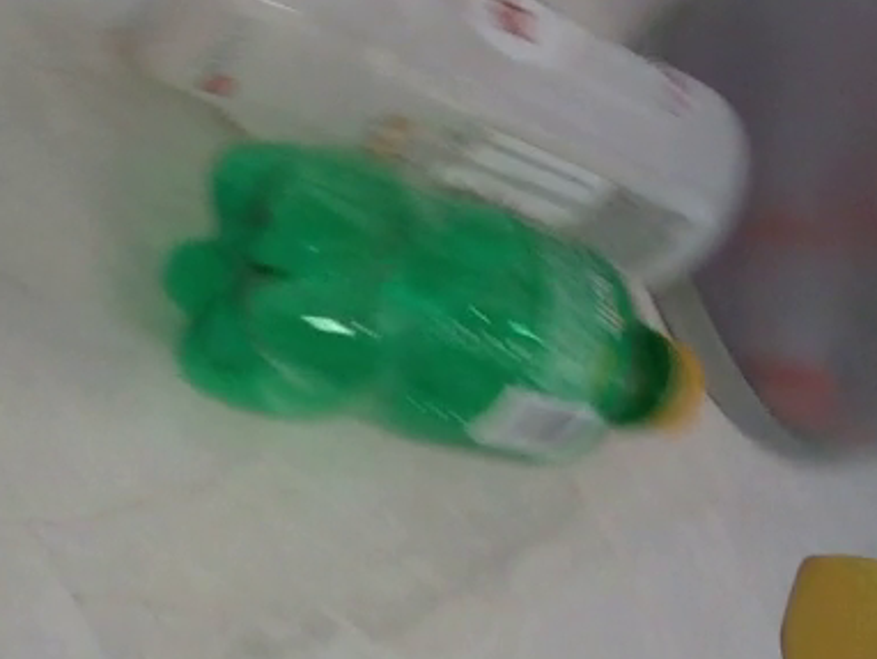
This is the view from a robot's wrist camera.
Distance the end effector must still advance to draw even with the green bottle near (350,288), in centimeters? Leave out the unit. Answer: 9.5
